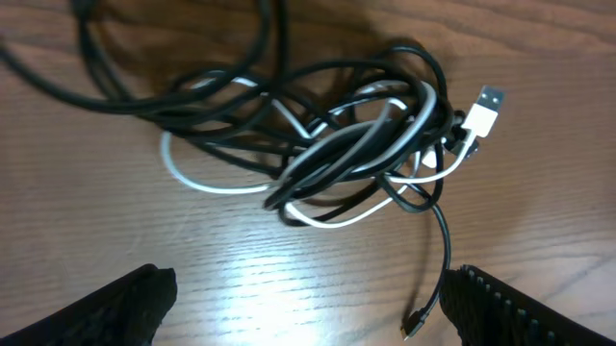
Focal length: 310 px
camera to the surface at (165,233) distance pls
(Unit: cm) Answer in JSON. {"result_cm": 18.7}
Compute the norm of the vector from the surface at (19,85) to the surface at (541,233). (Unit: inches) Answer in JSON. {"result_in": 14.7}
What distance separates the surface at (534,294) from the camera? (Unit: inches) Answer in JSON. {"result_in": 10.9}
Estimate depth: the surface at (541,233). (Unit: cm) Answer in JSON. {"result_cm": 26.4}
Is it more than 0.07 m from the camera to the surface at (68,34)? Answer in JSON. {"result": true}
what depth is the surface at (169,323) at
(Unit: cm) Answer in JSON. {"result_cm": 19.9}
